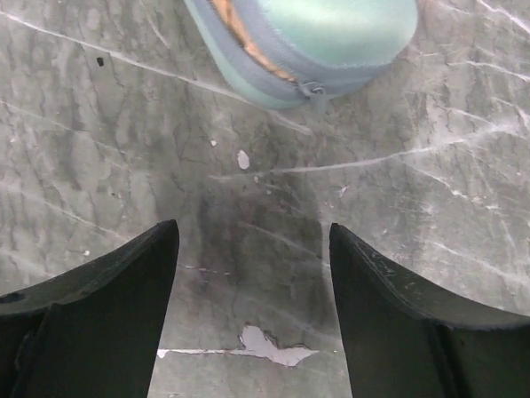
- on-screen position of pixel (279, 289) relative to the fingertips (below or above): below
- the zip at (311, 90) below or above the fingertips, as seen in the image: above
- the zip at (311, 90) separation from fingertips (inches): 2.3
